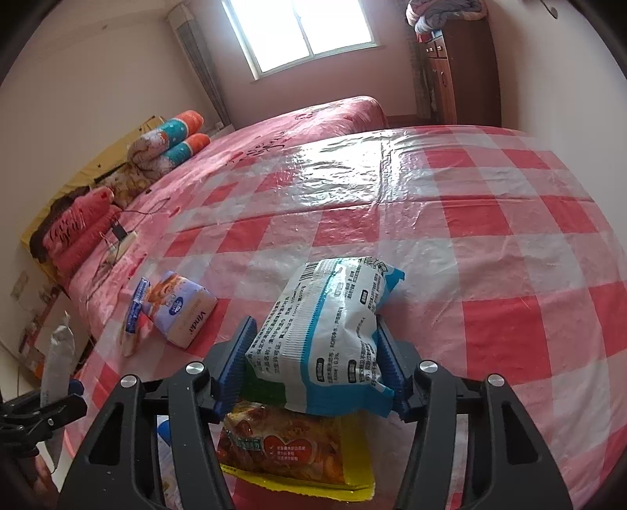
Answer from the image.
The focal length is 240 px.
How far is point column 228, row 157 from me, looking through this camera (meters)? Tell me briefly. It's about 0.969 m away.
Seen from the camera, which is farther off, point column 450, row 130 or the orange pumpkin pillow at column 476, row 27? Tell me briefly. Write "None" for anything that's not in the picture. None
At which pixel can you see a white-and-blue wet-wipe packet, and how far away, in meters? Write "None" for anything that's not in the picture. column 333, row 334, 0.089 m
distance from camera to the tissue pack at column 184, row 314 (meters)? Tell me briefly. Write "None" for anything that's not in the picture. I'd estimate 0.159 m.
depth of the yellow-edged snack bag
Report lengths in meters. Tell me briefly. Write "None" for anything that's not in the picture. Somewhere near 0.072 m.
